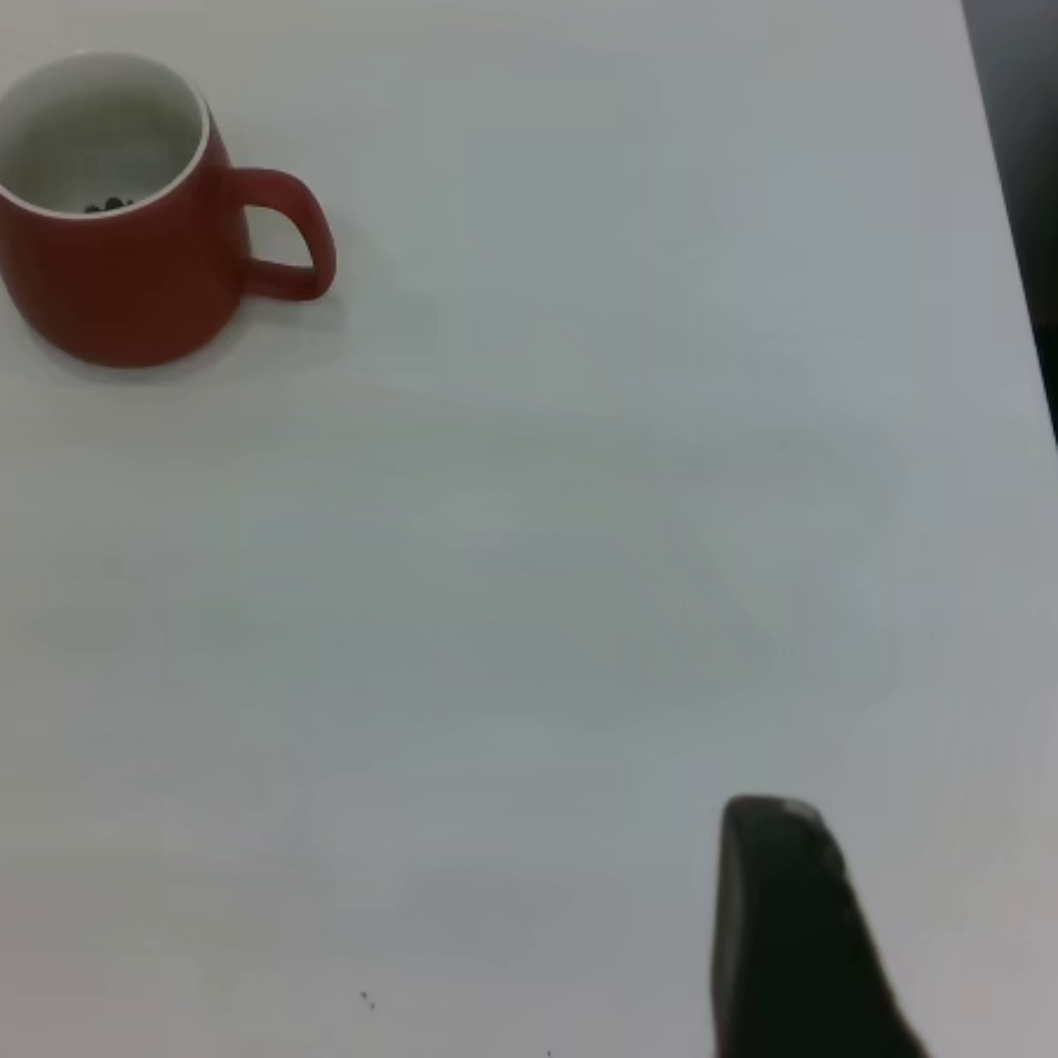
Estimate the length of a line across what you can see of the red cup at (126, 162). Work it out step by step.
Physical span ≈ 11.4 cm
Endpoints: (80, 55), (205, 344)
Span in pixels = √((205 - 80)² + (344 - 55)²) = 315 px
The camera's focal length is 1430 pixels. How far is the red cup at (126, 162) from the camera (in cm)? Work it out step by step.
Depth = focal length × physical span / span in pixels = 1430 × 11.4 / 315 = 51.8 cm
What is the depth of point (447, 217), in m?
0.601
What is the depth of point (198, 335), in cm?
55.4
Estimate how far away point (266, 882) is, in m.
0.465
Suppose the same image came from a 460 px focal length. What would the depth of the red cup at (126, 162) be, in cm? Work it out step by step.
Depth = focal length × physical span / span in pixels = 460 × 11.4 / 315 = 16.6 cm
